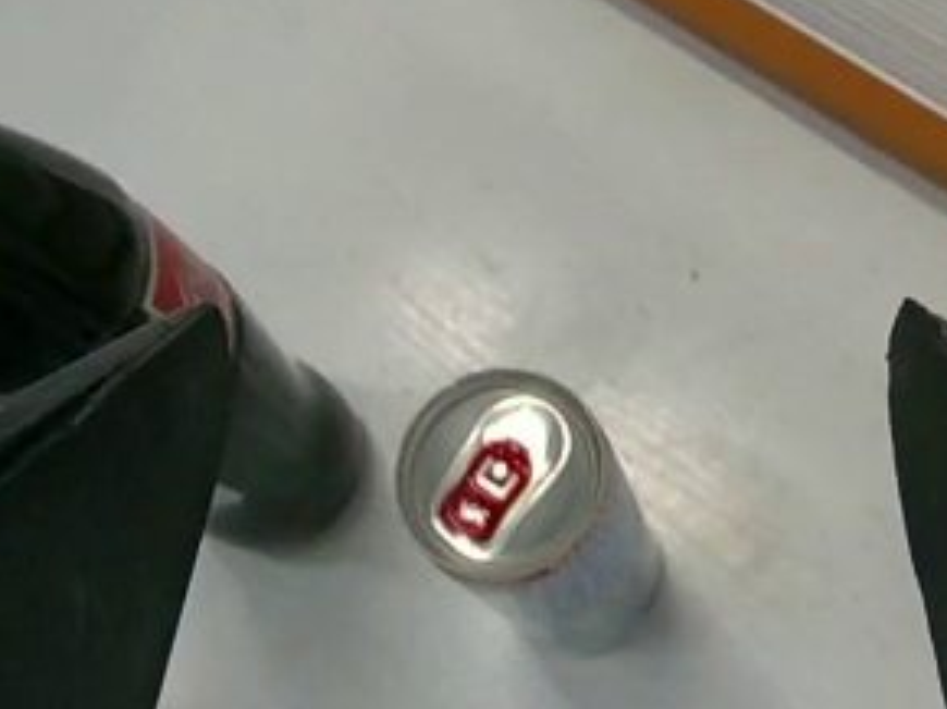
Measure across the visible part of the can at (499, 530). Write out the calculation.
True size ~ 4.8 cm
Opposite edges: (435, 563), (619, 471)
Size in the image = sqrt((619 - 435)**2 + (563 - 471)**2) = 206 px
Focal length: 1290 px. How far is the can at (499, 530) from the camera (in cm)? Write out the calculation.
Depth = focal length * true size / size in the image = 1290 * 4.8 / 206 = 30.1 cm
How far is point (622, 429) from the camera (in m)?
0.443
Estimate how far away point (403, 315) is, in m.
0.475
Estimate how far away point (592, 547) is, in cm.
30.7
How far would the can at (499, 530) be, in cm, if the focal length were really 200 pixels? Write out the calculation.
Depth = focal length * true size / size in the image = 200 * 4.8 / 206 = 4.7 cm
